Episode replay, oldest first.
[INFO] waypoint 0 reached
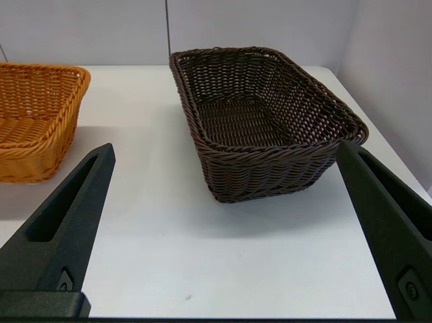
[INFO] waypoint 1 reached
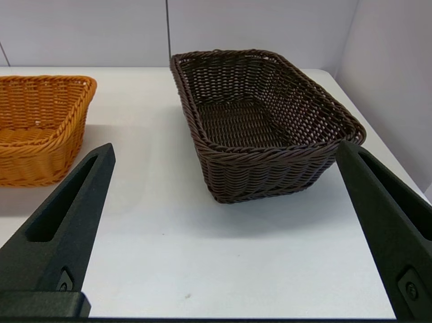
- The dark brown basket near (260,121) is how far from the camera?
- 19.1in.
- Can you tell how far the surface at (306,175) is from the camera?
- 13.1in.
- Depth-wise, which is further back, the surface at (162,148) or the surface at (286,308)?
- The surface at (162,148).
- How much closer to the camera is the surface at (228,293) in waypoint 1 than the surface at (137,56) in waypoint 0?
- 15.6in.
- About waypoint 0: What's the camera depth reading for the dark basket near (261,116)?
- 19.3in.
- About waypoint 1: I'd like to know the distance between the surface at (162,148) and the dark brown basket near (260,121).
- 6.7in.
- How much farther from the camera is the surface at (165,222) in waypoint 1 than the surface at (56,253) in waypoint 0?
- 9.9in.
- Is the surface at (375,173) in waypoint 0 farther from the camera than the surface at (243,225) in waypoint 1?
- No.
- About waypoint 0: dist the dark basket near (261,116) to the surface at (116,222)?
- 11.5in.
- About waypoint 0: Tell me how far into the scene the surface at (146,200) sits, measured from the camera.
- 13.6in.
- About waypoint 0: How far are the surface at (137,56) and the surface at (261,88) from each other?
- 12.5in.
